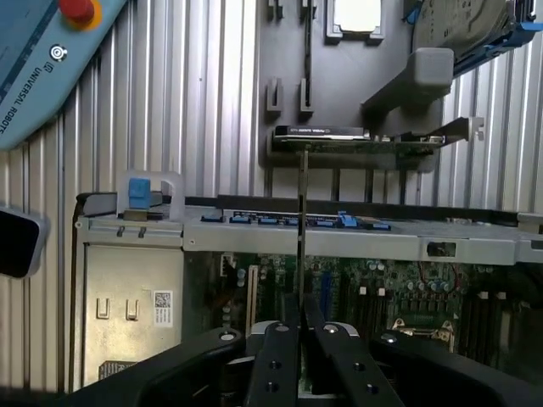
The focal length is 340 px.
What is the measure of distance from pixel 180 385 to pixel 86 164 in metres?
0.36

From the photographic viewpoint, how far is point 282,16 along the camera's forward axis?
37.1 cm

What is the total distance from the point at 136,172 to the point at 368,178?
25.9 cm

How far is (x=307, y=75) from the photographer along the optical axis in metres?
0.37

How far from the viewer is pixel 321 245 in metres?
0.22

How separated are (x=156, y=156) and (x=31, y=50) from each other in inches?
6.39

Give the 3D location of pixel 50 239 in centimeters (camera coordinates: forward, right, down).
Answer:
(38.3, -25.5, 3.7)

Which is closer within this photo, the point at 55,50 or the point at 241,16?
the point at 55,50

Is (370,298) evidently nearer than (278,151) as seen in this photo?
No

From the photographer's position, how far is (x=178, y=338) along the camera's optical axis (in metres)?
0.23

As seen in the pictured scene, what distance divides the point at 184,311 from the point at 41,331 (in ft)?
0.87

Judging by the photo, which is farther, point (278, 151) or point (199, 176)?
point (199, 176)

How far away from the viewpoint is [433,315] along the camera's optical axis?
382 mm

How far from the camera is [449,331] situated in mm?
382

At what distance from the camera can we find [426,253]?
0.23m

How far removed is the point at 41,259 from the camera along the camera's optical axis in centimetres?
38.3

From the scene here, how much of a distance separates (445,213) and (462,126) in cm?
13.3

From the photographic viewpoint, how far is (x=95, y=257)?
0.725ft

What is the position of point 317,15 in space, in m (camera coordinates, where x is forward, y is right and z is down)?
(0.372, 0.053, -0.215)

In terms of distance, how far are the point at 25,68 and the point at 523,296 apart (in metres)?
0.58

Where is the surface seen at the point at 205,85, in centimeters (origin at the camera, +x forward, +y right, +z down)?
(38.1, -7.4, -14.0)
